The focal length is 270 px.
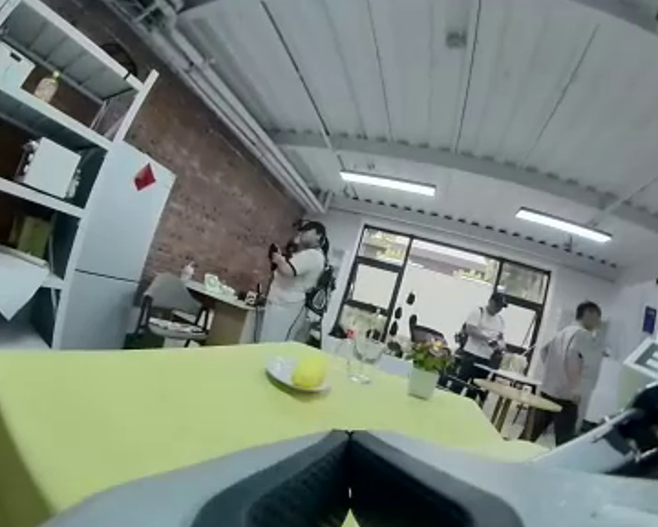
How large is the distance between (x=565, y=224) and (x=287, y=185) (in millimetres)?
3836

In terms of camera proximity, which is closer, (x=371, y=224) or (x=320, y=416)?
(x=320, y=416)

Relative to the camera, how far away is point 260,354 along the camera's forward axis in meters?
0.587

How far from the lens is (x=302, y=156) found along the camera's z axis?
407.6 cm

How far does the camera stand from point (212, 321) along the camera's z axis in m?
2.220

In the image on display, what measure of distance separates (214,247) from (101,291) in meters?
1.855

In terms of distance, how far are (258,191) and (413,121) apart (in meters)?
2.284

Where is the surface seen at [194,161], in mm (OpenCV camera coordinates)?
(-1443, -1109, 2796)

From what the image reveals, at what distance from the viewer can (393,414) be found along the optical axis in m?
0.427

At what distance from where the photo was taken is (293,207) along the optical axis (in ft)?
15.959

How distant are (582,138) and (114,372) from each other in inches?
125.56

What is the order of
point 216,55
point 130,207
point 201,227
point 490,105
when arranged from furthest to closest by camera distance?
1. point 201,227
2. point 216,55
3. point 490,105
4. point 130,207

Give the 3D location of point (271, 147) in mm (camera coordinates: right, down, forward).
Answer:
(-699, -1409, 3241)

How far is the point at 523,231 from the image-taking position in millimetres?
3920

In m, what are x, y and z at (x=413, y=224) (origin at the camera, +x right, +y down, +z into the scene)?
(1.489, -0.713, 4.732)

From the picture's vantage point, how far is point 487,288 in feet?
14.256

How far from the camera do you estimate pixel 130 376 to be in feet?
0.941

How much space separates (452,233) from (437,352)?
445.9 centimetres

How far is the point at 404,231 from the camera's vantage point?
4796mm

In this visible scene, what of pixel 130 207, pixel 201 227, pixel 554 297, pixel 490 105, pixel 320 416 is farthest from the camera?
pixel 554 297

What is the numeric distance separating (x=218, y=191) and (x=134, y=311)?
5.829 ft

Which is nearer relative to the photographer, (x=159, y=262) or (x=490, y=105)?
(x=490, y=105)

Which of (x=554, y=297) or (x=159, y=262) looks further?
(x=554, y=297)
